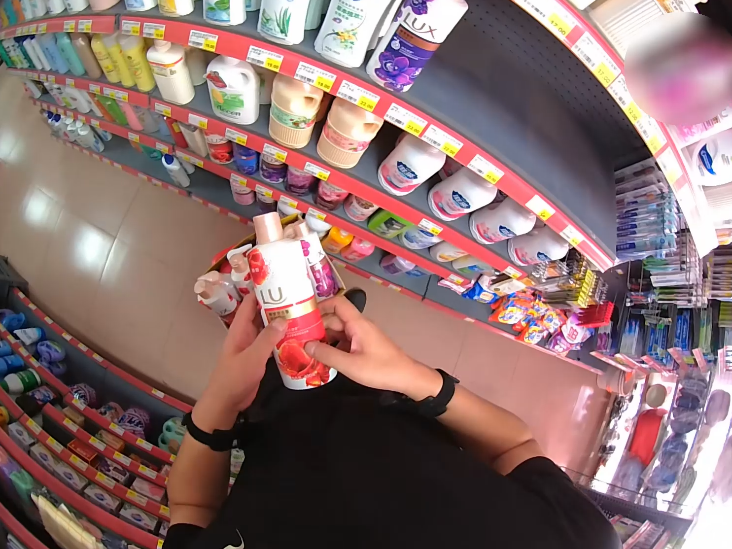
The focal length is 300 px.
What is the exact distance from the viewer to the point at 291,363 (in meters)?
0.342

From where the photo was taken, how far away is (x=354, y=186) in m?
0.770

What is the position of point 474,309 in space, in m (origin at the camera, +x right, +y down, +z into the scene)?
(0.566, 0.186, 1.517)

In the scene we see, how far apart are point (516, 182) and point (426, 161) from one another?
0.624ft

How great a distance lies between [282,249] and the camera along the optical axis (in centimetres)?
32.1

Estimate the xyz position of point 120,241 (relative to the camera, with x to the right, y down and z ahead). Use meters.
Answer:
(-1.221, -0.155, 1.131)

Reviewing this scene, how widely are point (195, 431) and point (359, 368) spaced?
0.222 meters

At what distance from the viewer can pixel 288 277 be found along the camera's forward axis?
1.080 ft

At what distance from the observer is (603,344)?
4.657 ft

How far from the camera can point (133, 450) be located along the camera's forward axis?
64.3 centimetres

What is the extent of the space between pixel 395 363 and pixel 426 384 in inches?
1.92

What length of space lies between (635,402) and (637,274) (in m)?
2.169

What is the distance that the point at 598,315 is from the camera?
1.273 m

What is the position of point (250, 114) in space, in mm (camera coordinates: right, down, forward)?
(-258, -349, 564)

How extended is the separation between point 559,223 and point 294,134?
58.7 cm

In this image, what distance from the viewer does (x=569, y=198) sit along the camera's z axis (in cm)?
55.2

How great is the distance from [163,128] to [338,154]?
633 mm

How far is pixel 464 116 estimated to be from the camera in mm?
469
